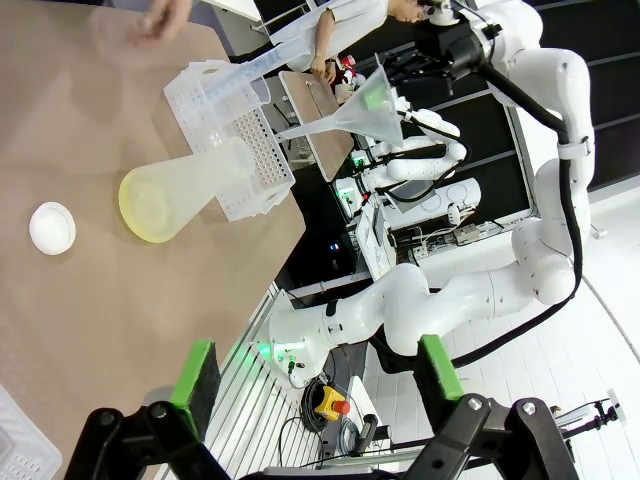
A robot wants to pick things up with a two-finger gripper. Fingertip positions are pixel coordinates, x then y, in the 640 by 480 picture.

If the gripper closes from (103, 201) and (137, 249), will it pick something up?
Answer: No

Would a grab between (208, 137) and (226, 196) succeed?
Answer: Yes

